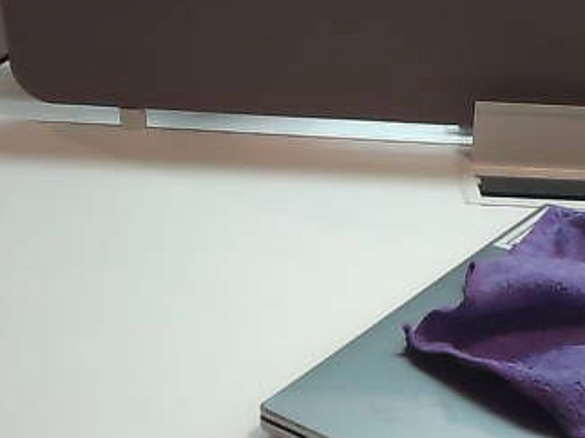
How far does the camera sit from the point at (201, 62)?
About 797 mm
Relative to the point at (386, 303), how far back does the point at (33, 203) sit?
About 154 mm
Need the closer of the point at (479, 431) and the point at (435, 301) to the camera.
The point at (479, 431)
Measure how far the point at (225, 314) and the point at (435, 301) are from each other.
About 124 mm
